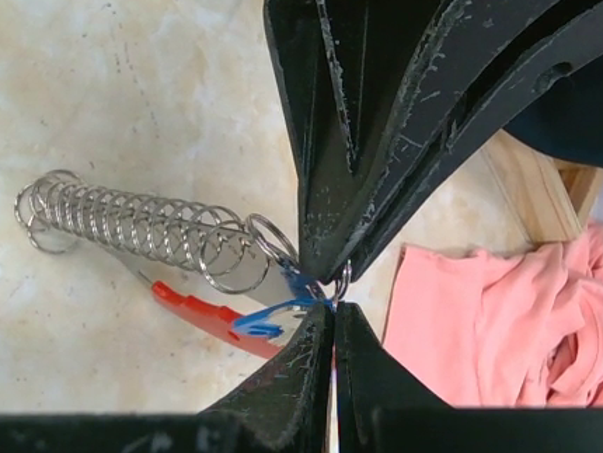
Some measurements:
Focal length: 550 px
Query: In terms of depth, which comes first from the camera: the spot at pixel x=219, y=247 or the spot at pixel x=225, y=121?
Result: the spot at pixel x=219, y=247
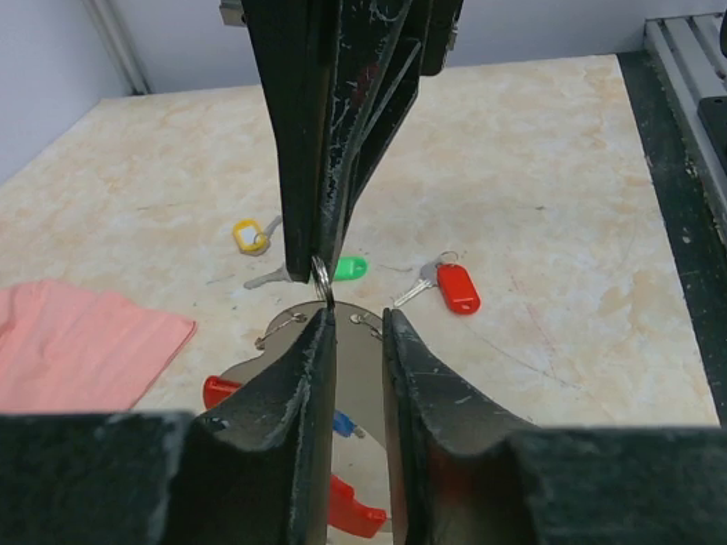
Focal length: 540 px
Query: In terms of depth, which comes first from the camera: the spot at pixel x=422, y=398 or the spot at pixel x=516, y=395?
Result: the spot at pixel x=422, y=398
